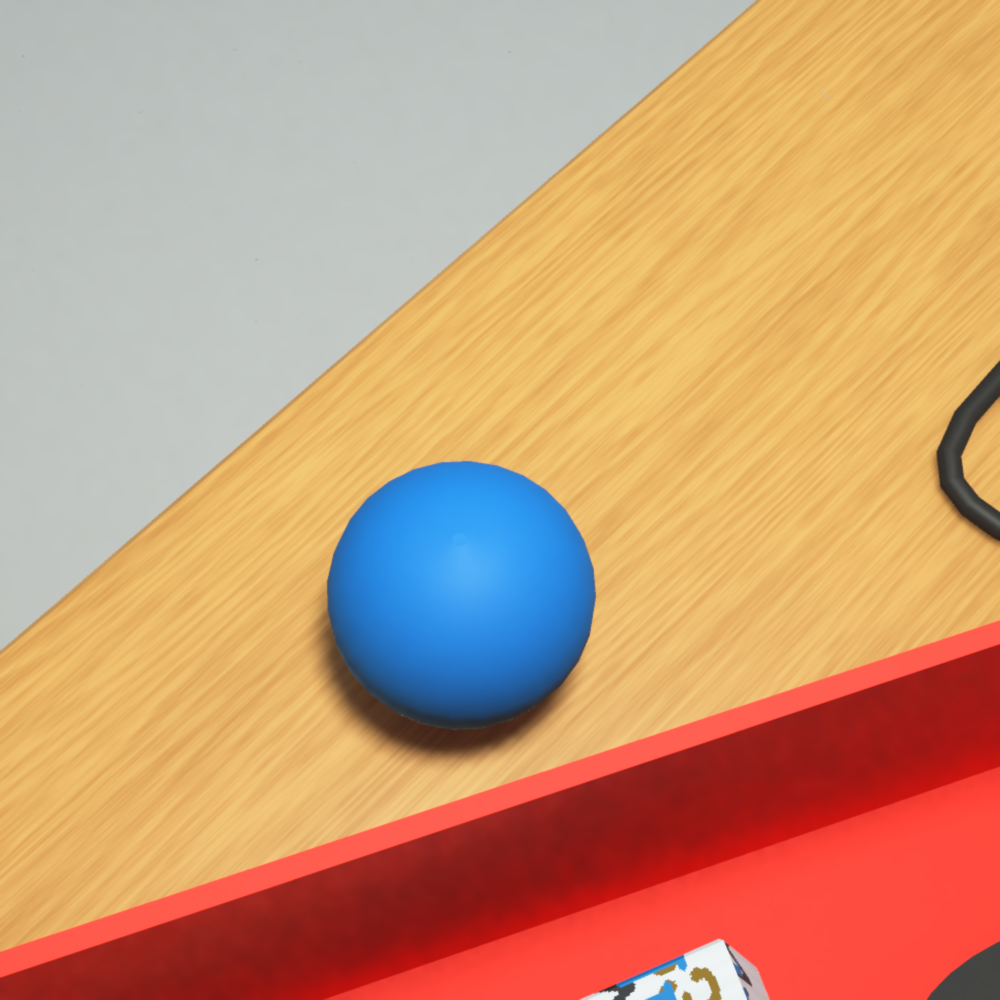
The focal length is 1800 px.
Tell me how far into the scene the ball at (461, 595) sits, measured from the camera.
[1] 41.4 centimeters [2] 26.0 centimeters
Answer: [1]
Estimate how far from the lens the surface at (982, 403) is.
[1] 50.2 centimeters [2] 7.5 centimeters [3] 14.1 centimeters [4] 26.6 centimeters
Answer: [1]
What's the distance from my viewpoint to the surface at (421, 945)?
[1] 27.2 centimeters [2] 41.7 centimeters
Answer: [2]
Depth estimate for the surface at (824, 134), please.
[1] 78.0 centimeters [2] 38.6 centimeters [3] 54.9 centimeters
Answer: [3]
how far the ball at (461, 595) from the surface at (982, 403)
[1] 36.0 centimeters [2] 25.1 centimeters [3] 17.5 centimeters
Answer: [3]
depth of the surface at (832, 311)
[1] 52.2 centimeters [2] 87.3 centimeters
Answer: [1]
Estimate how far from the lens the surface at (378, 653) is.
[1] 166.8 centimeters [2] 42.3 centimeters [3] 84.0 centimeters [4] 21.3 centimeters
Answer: [2]
